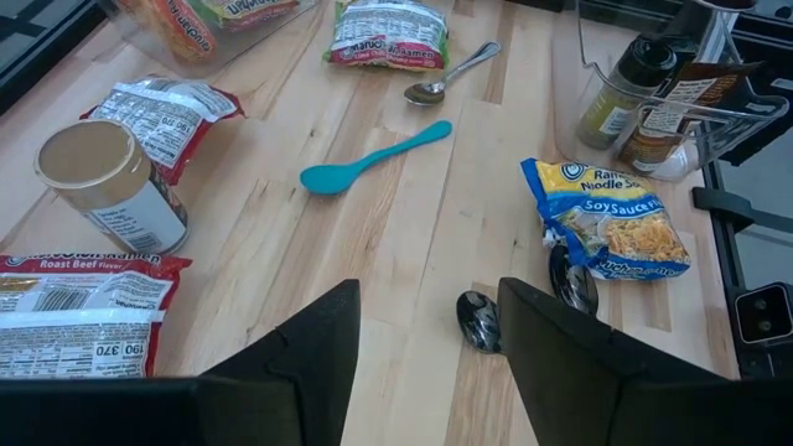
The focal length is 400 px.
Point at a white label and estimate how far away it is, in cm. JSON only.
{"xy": [141, 221], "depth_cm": 28.9}
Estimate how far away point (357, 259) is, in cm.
35.5
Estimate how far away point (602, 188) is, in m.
0.36
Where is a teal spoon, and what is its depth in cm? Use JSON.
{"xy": [328, 179], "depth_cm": 38.5}
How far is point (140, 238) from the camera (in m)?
0.30
